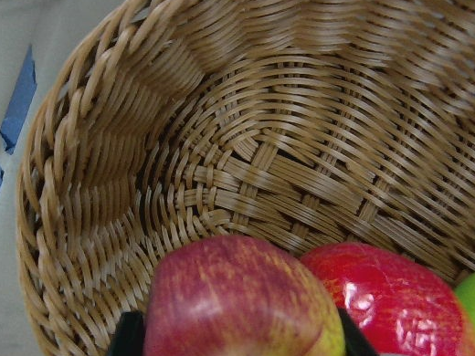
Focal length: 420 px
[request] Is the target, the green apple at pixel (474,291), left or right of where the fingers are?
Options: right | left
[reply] right
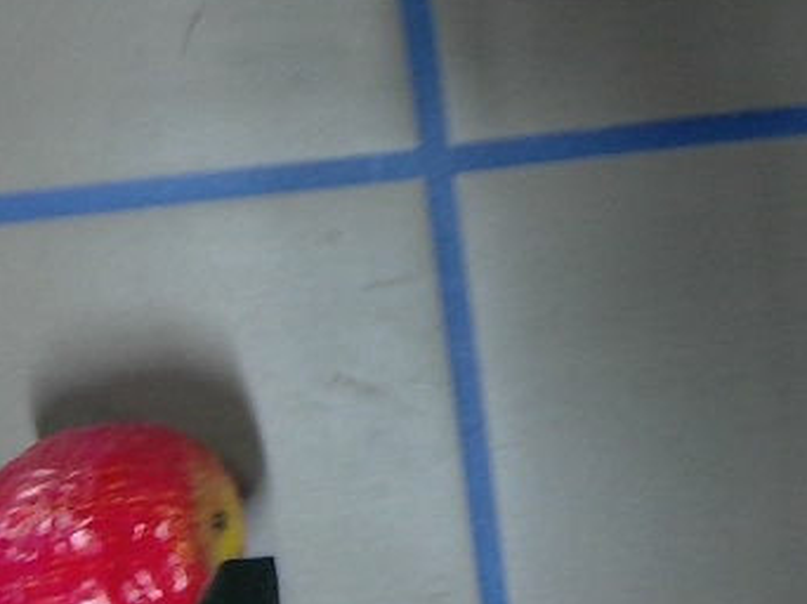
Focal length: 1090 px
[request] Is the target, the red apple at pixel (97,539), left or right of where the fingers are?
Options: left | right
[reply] left
